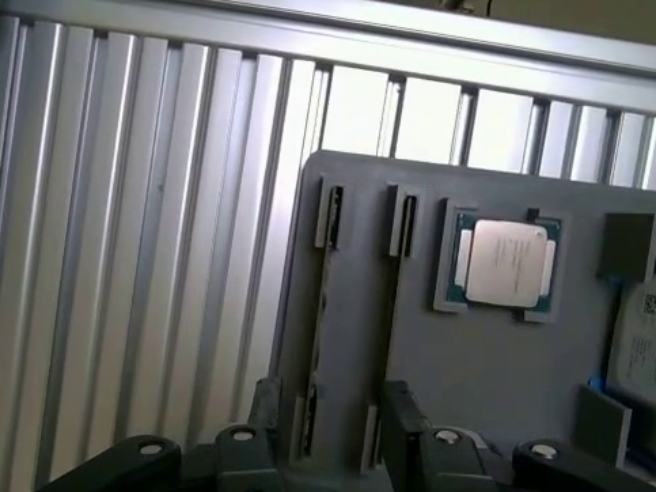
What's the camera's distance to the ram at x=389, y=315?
285mm
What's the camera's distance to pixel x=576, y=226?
291mm
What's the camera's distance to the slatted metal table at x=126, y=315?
281mm
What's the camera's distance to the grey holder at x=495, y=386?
292mm
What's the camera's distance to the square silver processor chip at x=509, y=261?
276mm
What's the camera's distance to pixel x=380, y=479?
290mm
